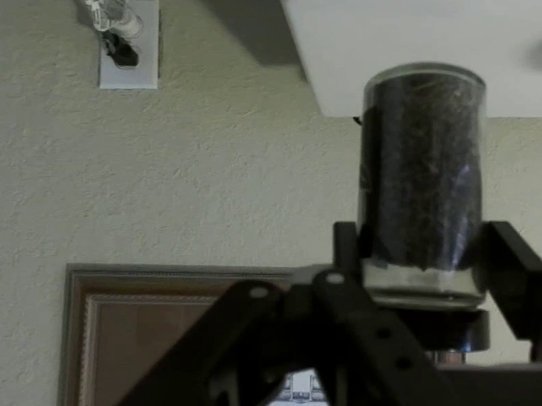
Query: i need the depth for the surface at <389, 387>
(in centimetres) Return JSON.
Result: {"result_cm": 7.9}
Query: i need the depth for the surface at <412, 396>
(in centimetres) Return JSON.
Result: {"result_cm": 7.6}
Query: i need the depth for the surface at <446, 376>
(in centimetres) Return JSON.
Result: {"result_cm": 8.8}
Query: i need the depth for the surface at <63, 16>
(in centimetres) Return JSON.
Result: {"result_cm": 61.9}
